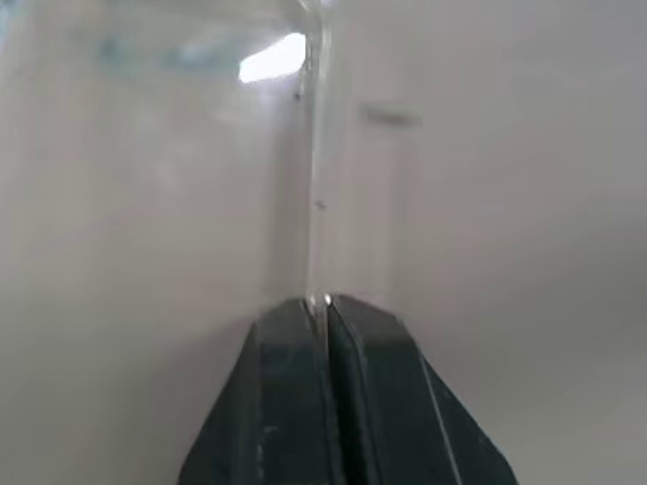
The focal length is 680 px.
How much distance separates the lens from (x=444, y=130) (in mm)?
122

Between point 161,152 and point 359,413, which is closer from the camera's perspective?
point 359,413

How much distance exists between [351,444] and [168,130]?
0.068 m

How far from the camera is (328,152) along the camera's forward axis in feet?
0.384

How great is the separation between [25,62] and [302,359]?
0.251 ft

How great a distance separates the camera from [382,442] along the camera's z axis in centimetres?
6.4

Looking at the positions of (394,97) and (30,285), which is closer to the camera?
(30,285)

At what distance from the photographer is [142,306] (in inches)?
3.98

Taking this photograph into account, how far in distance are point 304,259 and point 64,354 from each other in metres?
0.039

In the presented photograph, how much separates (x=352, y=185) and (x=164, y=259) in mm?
33

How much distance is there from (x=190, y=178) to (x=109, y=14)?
3.6cm

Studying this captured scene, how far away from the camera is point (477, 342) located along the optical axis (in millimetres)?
105

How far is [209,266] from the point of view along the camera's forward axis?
0.106 meters

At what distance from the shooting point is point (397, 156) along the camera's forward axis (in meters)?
0.119

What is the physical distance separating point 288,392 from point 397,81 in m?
0.073

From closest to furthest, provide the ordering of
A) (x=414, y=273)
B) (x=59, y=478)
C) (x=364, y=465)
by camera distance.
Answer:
1. (x=364, y=465)
2. (x=59, y=478)
3. (x=414, y=273)

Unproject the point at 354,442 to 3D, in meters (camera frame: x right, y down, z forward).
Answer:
(0.003, 0.020, 0.066)

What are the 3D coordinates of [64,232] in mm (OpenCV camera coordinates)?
(-41, -2, 104)

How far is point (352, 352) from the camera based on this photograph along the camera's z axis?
3.18 inches

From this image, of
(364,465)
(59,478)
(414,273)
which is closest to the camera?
(364,465)

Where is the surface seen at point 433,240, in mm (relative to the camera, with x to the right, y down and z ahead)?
(18, 0, 113)

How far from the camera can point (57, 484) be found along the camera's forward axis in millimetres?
86

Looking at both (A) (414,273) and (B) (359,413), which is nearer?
(B) (359,413)
